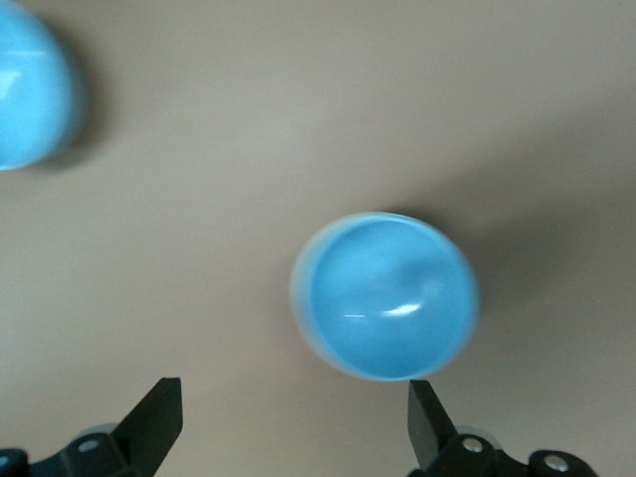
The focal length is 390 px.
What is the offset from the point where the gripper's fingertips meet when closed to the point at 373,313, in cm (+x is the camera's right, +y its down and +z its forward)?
(5.8, 0.3, 18.9)

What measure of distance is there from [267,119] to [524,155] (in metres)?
0.229

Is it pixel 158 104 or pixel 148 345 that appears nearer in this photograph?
pixel 158 104

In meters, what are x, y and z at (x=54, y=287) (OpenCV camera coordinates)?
(-0.280, 0.047, 0.400)

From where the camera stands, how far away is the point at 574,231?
34.4cm

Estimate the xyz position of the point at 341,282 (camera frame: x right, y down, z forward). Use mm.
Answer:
(18, 36, 346)

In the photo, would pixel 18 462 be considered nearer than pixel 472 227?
Yes

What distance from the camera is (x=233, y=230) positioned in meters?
0.370

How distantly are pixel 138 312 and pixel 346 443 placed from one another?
0.259 metres

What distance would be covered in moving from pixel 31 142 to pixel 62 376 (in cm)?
25.1

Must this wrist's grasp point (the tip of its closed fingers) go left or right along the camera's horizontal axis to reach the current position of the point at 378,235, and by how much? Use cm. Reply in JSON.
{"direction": "right", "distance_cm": 6.0}

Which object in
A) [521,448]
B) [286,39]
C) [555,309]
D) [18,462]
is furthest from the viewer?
[521,448]

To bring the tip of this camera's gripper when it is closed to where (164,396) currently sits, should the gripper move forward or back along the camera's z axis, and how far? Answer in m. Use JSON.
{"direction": "back", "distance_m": 0.030}

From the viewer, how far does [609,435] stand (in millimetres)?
382

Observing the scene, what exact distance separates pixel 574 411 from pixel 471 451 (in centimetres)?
36.9

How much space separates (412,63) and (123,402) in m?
0.454

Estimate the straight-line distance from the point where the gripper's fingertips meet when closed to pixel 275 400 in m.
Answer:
0.266

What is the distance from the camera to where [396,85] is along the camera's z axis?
1.089 ft

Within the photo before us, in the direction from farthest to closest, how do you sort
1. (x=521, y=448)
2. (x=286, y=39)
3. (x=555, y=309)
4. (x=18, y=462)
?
1. (x=521, y=448)
2. (x=555, y=309)
3. (x=286, y=39)
4. (x=18, y=462)

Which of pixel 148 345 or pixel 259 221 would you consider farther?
pixel 148 345

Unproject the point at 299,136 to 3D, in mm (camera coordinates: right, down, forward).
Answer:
(-19, -96, 347)

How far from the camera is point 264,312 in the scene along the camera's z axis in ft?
1.266

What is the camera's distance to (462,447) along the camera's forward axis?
10.3cm

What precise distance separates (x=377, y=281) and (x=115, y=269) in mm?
263

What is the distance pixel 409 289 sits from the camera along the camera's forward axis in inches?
13.79

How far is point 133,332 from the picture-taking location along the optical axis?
40.3cm

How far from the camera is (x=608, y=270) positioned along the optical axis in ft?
1.145
